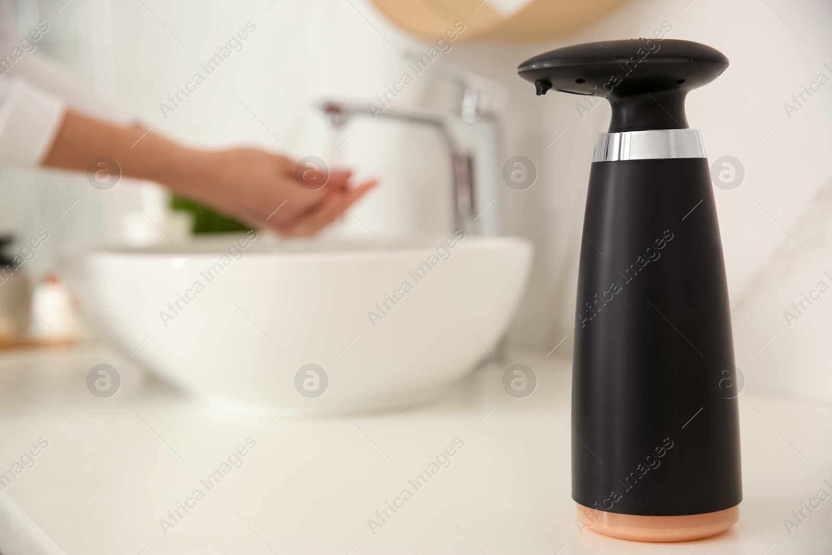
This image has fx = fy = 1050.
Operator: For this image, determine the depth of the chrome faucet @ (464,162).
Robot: 0.882 m
